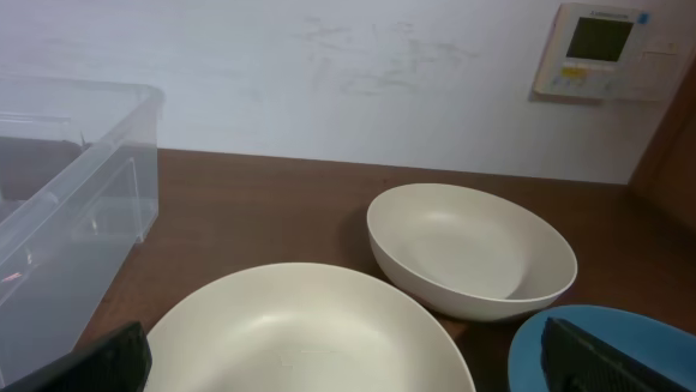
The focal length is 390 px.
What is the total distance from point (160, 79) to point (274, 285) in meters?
0.403

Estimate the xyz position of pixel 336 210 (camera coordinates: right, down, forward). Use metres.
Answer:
(-0.015, 0.018, 0.491)

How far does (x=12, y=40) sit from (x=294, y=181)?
0.427 meters

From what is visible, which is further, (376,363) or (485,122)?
(485,122)

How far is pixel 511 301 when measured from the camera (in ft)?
0.994

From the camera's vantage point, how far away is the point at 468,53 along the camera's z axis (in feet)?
1.850

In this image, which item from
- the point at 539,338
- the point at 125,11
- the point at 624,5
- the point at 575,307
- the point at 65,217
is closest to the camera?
the point at 65,217

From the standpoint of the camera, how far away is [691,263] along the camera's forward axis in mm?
482

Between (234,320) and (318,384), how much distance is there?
77 millimetres

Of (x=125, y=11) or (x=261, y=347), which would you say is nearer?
(x=261, y=347)

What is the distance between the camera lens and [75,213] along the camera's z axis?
260mm

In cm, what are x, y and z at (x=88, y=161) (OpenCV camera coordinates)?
(-17.9, -2.4, 26.0)

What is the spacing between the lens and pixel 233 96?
22.46 inches

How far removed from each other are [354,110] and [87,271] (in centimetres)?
41.5

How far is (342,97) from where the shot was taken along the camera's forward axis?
1.913 feet

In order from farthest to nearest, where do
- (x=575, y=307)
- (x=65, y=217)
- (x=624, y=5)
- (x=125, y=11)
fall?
(x=624, y=5) > (x=125, y=11) > (x=575, y=307) > (x=65, y=217)

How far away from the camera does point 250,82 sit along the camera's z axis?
0.562m

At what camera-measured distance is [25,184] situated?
41.5 centimetres

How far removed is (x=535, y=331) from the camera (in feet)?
0.928

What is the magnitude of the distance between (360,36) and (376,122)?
0.419ft

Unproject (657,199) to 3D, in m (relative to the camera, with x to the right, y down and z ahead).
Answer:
(0.493, 0.006, 0.631)

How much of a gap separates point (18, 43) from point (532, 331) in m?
0.697

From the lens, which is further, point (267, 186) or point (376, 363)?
point (267, 186)
